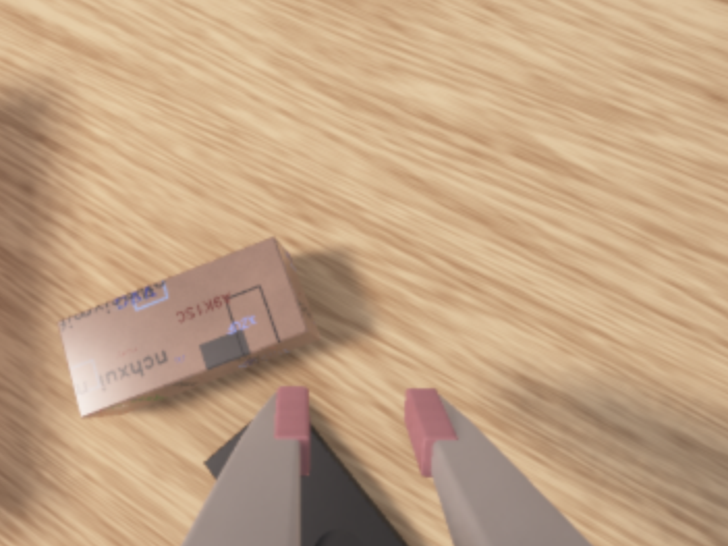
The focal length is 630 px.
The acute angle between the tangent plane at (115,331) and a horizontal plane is 0 degrees.
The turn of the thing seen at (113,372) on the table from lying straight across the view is 21 degrees.
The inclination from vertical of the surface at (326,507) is 90 degrees.
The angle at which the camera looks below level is 79 degrees.
